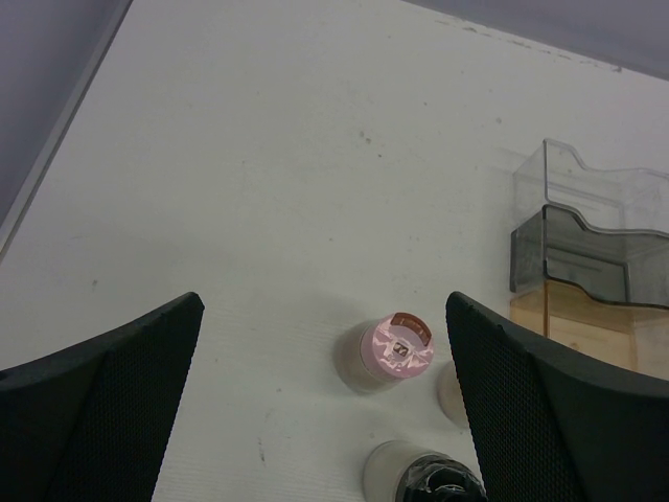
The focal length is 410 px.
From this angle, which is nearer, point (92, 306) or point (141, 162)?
point (92, 306)

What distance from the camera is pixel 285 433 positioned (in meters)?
0.35

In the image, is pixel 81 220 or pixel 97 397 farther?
pixel 81 220

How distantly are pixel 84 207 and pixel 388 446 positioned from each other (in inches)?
14.09

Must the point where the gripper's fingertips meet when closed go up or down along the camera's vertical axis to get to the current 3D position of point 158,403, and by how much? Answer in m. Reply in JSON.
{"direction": "down", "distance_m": 0.019}

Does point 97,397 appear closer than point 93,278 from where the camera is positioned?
Yes

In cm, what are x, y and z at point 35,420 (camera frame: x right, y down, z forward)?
(-5.4, 2.9, 7.1)

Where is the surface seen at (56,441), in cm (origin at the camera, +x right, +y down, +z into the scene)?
(-5.4, 3.6, 7.7)

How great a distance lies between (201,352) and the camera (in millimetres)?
362

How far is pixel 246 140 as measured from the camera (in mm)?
442

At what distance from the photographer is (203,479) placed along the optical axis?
329mm

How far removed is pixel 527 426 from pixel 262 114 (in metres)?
0.44

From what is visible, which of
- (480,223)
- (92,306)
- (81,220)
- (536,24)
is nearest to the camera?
(92,306)

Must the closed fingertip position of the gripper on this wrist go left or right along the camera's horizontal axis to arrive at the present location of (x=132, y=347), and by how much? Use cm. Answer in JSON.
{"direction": "left", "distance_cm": 4.5}

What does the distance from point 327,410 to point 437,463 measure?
123 millimetres

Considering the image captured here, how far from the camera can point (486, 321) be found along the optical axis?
0.11 m

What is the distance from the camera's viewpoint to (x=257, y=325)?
14.91 inches

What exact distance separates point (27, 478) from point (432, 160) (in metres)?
0.46

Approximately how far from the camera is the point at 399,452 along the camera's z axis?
0.32 metres

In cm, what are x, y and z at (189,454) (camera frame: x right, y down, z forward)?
(-12.5, 16.5, 33.4)

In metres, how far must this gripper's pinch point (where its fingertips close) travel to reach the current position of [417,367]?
0.16

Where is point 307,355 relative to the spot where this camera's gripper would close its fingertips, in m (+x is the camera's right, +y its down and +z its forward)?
(-0.023, 0.069, 0.230)

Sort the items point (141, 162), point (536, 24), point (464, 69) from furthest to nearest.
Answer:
point (536, 24) > point (464, 69) > point (141, 162)

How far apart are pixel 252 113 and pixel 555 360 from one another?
0.44 m

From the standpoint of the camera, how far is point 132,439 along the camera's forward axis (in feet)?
0.34

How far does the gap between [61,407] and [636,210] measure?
61.2 cm

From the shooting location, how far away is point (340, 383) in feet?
1.23
